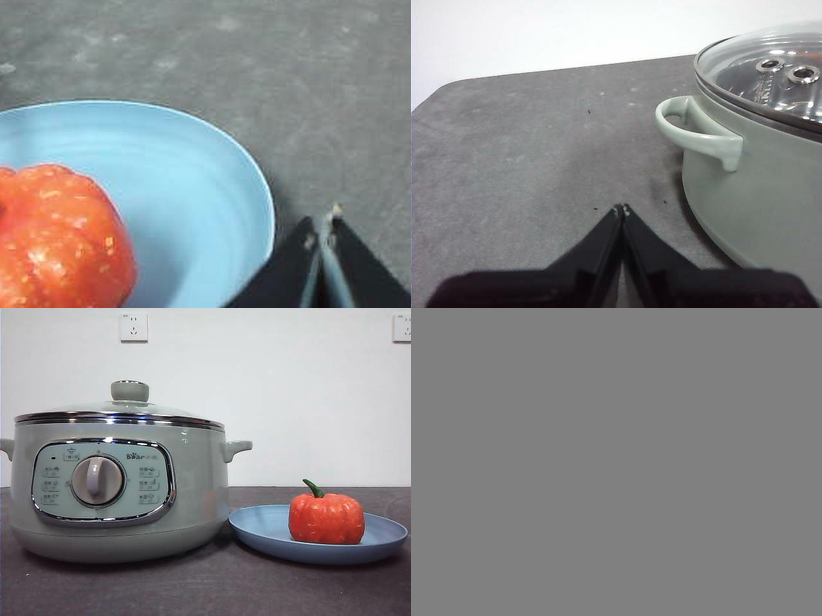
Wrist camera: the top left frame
Query: Give me the direct distance from the surface at x=134, y=213 to the blue plate located at x=194, y=182. Give it in mm. Digits only.
Result: 31
Query: Guess how far the surface at x=118, y=228 is from the lens. Give it in mm. Digits only.
Result: 252
Query: Compute the depth of the blue plate located at x=194, y=182 in camera coordinates. Give it in mm. Digits only.
Result: 326
Query: At what distance from the camera does the surface at x=134, y=213 appear (mm)? Digits only.
Result: 321
Query: the camera and the surface at x=15, y=201 less than 500 mm apart? Write 1 for yes and 0 for no.
Result: 1
Query: Could you estimate how far the surface at x=50, y=245 is from the camera (mm)? Digits only.
Result: 231
